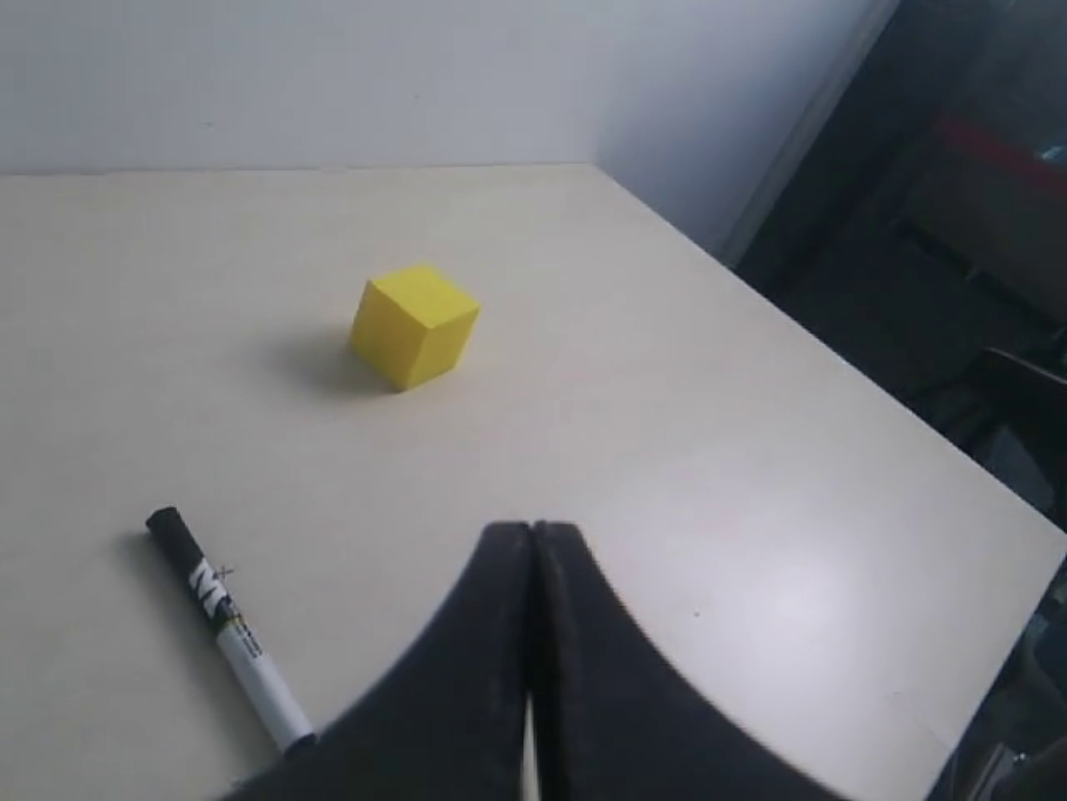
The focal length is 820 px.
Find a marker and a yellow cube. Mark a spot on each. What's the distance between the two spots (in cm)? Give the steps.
Marker: pixel (227, 626), depth ≈ 38.2 cm
Yellow cube: pixel (414, 326), depth ≈ 54.2 cm
Offset across the image ≈ 15.9 cm
Depth offset = 54.2 - 38.2 = 16.0 cm
Total distance = sqrt(offset across the image^2 + depth offset^2) = sqrt(15.9^2 + 16.0^2) = 22.6 cm
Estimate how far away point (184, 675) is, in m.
0.366
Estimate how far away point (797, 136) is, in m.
1.361
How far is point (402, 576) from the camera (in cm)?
44.9
